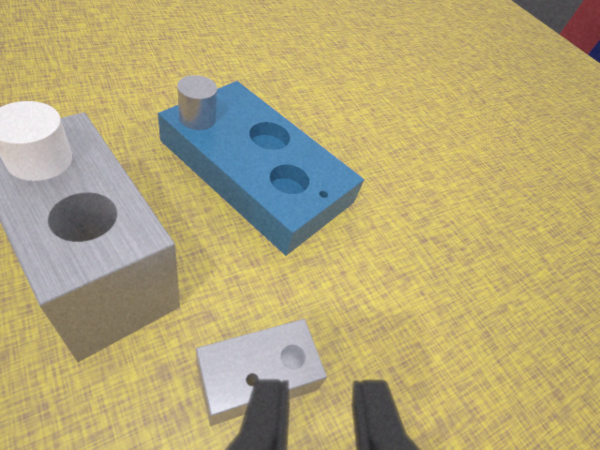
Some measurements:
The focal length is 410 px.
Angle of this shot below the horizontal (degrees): 51
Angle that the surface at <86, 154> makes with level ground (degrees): 0
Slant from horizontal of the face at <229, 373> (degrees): 0
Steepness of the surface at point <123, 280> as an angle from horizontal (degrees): 90
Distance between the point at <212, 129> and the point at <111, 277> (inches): 6
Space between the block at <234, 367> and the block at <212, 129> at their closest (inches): 2
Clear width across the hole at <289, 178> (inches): 1
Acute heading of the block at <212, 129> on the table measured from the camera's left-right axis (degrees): 43
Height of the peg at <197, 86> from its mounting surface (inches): 1
